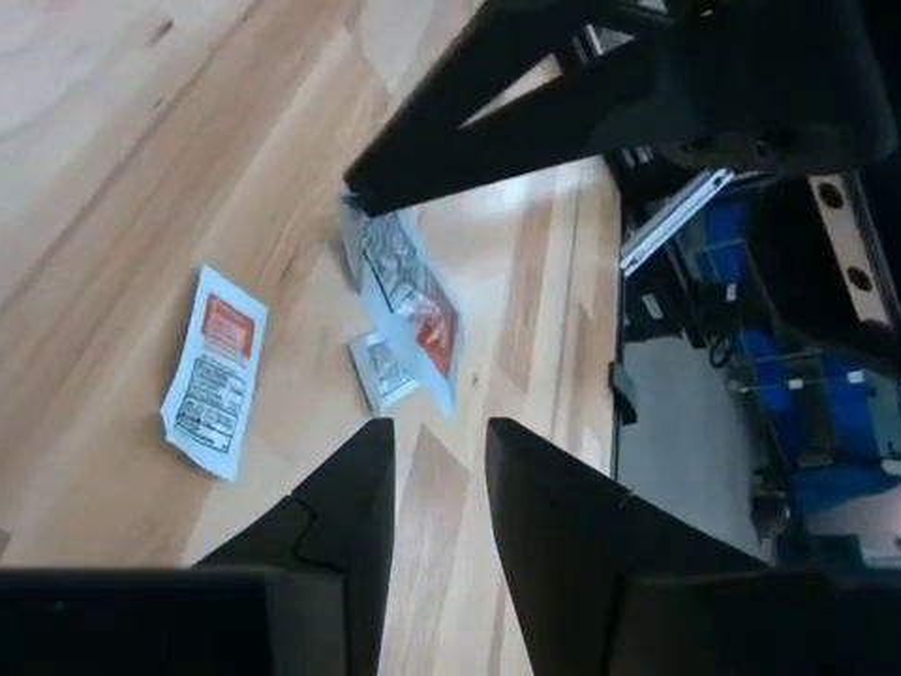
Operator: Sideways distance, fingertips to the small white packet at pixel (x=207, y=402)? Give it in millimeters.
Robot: Left by 67mm.
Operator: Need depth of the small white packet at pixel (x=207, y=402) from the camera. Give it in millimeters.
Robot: 189mm.
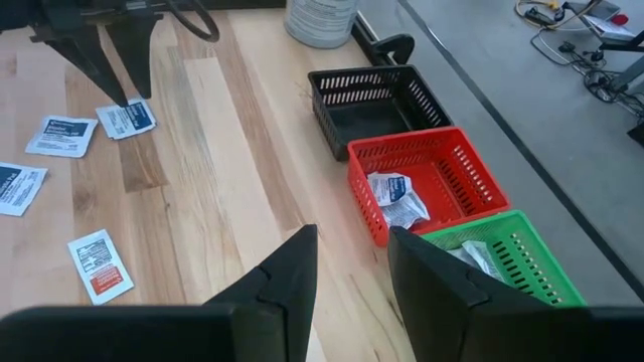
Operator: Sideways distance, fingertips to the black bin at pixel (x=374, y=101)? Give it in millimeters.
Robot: Right by 62mm.
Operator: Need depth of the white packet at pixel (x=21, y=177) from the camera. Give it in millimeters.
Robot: 304mm.
